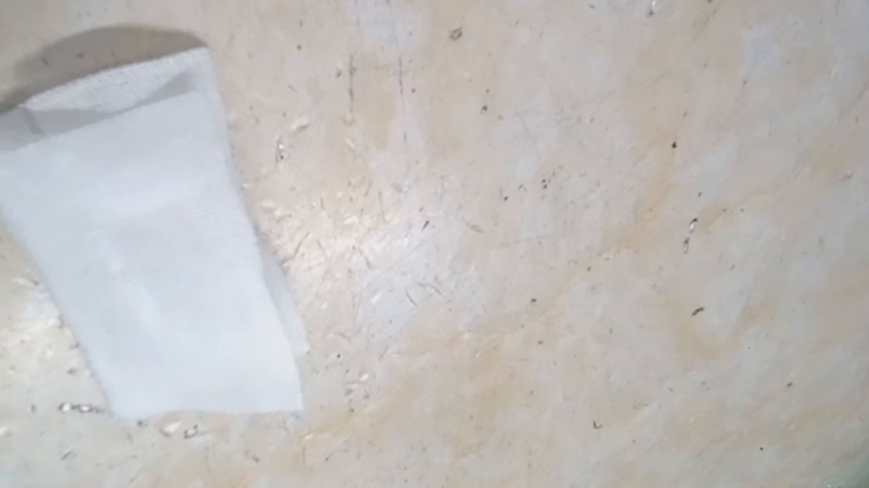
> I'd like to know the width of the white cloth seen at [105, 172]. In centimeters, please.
~4.4 cm.
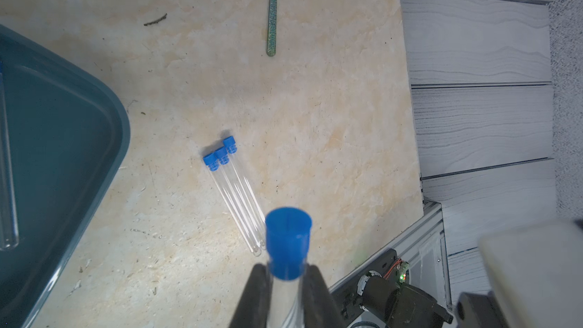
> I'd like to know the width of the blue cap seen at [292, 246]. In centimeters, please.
~1.4 cm.
